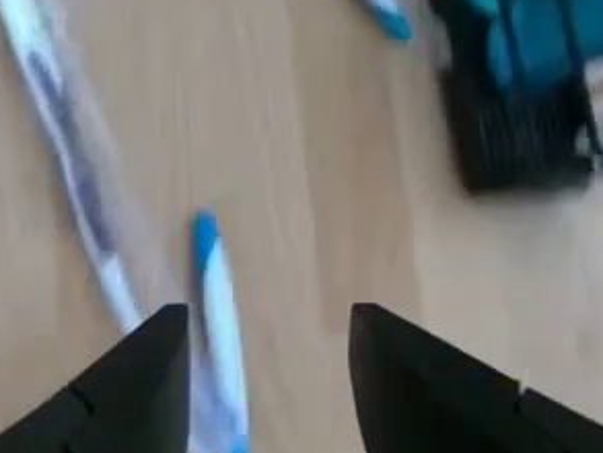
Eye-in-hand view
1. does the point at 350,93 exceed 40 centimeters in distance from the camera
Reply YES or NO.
NO
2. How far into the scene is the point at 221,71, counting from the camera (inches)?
About 8.8 inches from the camera.
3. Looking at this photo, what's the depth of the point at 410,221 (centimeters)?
26.8 centimeters from the camera.
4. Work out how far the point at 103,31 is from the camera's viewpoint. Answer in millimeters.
Close to 200 millimeters.
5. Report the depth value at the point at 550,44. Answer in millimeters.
The depth is 266 millimeters.
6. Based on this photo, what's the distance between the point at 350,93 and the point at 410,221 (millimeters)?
It's about 55 millimeters.
